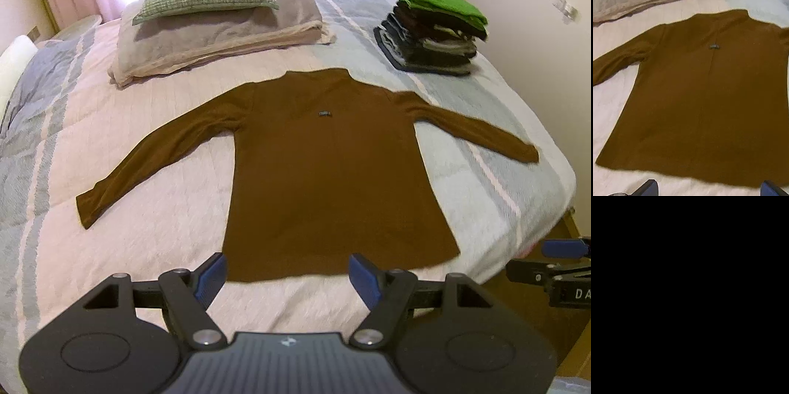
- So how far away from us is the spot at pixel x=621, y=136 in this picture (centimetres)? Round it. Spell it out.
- Fifty-five centimetres
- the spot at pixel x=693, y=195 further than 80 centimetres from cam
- No
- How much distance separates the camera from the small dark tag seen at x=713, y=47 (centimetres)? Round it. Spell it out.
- Sixty-seven centimetres
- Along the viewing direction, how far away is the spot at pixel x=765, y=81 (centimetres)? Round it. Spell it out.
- Fifty-five centimetres
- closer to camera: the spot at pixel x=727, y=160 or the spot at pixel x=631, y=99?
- The spot at pixel x=727, y=160
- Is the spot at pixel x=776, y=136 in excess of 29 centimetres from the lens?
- Yes
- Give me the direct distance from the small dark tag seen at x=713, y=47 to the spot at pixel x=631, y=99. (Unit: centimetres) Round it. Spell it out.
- Twenty-nine centimetres
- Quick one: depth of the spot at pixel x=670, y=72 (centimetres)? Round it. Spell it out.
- Sixty-five centimetres
